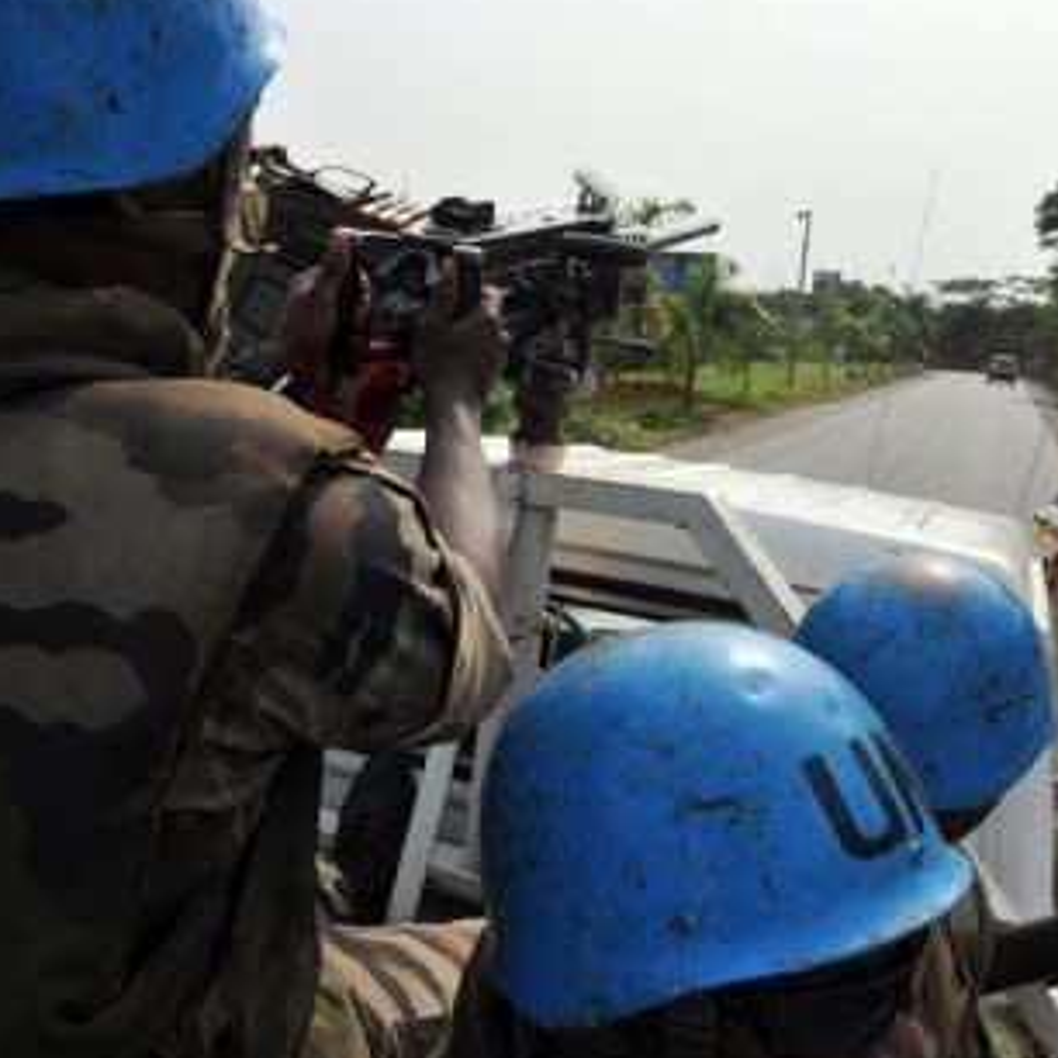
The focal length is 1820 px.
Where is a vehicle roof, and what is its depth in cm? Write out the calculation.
Location: (772, 509)
Opposite edges: (392, 454), (1028, 551)
Span in pixels = sqrt((1028 - 392)^2 + (551 - 454)^2) = 643 px
True span ≈ 135.0 cm
Depth = focal length * true span / span in pixels = 1820 * 135.0 / 643 = 382.1 cm
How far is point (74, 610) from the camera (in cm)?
180.1
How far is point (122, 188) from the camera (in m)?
2.039
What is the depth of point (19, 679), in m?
1.796
